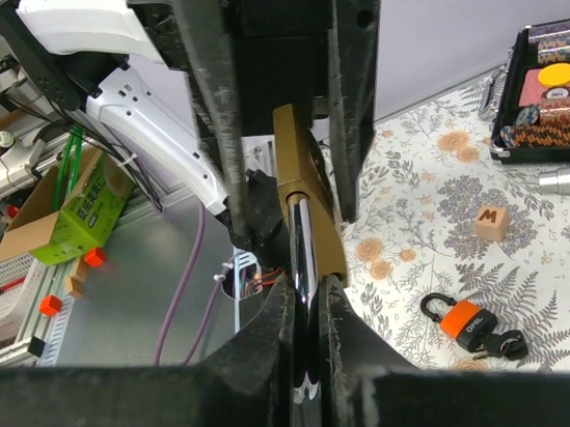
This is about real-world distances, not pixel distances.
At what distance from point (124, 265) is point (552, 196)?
2.298ft

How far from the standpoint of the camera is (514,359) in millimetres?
423

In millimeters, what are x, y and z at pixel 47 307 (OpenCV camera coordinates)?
(-423, 168, 819)

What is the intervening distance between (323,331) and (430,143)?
25.29 inches

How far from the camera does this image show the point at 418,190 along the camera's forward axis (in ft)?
2.078

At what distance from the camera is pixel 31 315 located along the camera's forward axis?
86.2 centimetres

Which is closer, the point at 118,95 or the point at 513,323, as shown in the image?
the point at 513,323

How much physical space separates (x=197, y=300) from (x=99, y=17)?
42.4cm

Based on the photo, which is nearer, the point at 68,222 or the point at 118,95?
the point at 118,95

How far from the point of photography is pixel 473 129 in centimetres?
66.3

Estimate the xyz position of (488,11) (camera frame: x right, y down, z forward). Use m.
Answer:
(0.349, -0.346, 0.754)

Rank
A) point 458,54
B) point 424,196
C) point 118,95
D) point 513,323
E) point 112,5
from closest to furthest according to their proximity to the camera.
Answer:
point 112,5 → point 513,323 → point 118,95 → point 424,196 → point 458,54

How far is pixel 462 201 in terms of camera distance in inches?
22.99

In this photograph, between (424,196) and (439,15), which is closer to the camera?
(424,196)

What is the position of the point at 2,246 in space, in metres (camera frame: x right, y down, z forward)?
(-0.522, 0.061, 0.858)

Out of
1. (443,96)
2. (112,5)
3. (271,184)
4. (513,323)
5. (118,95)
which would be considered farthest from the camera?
(443,96)

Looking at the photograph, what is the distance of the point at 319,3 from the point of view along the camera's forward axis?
0.199m

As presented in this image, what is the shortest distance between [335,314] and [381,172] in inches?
24.16

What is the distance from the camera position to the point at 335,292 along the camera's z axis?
119 mm

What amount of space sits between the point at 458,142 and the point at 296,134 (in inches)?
21.19

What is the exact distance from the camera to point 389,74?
2.676ft

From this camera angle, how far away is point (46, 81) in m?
0.487
